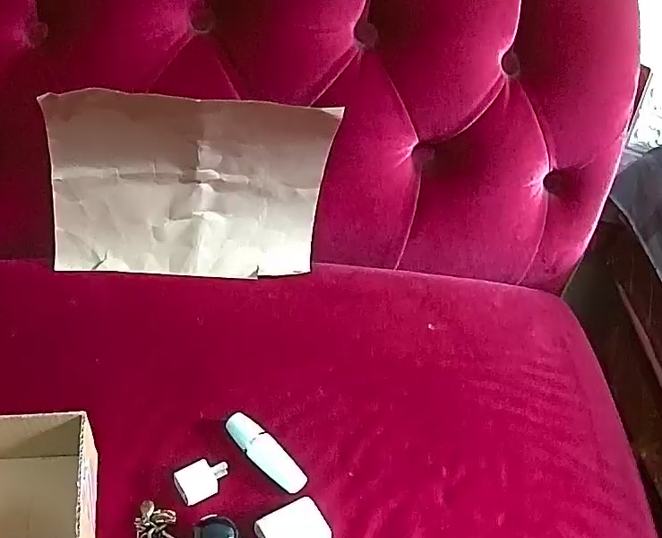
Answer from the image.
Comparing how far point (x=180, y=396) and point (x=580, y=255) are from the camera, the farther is point (x=580, y=255).
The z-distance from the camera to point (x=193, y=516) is 0.42 m.
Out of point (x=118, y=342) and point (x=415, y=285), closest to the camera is point (x=118, y=342).
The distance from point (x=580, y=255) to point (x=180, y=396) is 0.59 m.
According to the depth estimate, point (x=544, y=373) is 0.62 m from the camera.
